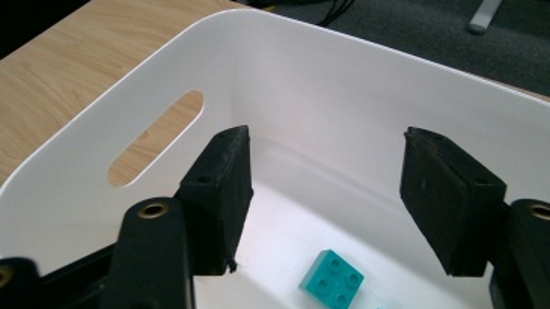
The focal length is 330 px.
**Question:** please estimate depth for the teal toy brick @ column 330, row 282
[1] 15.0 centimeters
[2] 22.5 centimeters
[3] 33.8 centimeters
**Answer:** 2

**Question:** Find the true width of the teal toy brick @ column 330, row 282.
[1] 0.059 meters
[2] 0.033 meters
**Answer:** 2

